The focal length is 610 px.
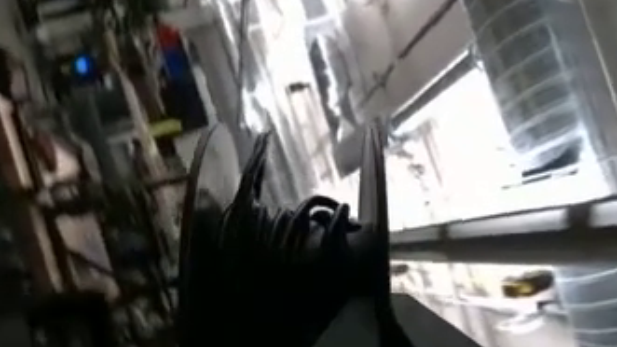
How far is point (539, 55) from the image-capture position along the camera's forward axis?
99.71 inches

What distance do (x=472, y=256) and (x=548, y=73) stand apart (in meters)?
0.888

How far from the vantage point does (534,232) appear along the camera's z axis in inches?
84.20

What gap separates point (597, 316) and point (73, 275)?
2.125m

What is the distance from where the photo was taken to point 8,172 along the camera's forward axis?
6.635 ft

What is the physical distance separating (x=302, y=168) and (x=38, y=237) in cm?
391.7

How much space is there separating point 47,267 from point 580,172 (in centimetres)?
206.4

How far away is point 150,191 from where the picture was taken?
3.357 meters

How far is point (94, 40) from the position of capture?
559.3cm

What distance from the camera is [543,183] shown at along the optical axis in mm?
2625

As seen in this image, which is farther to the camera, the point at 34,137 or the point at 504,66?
the point at 504,66

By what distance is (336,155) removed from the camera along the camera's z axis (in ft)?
18.928

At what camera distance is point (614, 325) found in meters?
2.483

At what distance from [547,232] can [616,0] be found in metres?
1.036

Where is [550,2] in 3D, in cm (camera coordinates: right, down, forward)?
(99.4, -69.5, 250.3)

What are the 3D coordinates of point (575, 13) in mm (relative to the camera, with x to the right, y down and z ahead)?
(1105, -656, 2525)

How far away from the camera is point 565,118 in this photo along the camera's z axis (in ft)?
8.212

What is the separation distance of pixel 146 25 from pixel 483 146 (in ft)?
11.218

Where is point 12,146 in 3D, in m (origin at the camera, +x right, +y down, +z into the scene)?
(-0.996, -0.088, 2.047)
